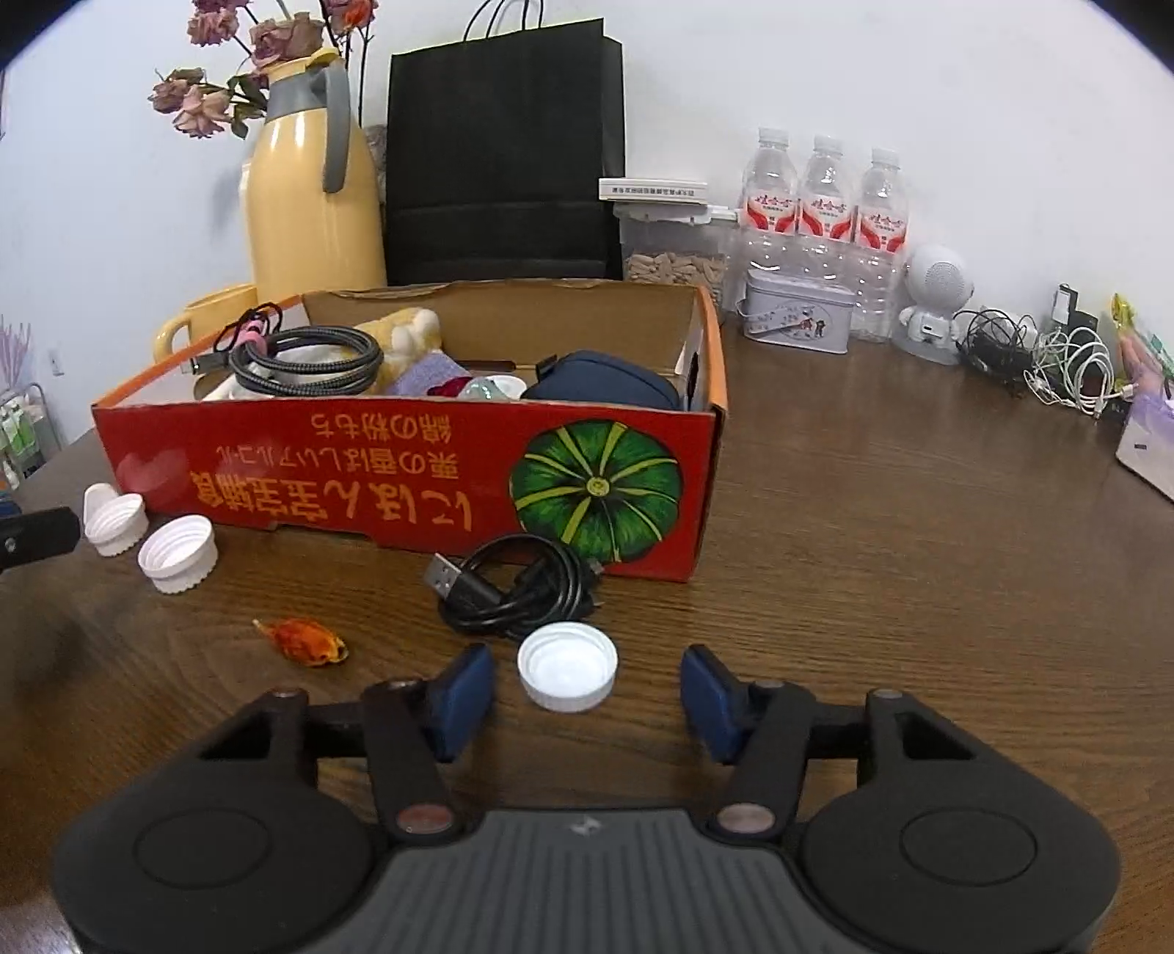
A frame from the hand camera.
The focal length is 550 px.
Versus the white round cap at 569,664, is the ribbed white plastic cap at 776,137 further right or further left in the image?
right
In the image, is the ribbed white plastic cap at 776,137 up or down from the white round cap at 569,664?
up
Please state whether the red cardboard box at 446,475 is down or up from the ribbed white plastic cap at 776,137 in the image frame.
down
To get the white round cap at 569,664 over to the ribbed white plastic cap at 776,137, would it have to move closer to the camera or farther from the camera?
farther
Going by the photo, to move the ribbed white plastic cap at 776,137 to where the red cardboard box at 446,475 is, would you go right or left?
left
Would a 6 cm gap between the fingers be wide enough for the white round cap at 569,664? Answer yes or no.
yes
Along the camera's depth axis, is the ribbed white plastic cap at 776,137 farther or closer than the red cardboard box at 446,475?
farther
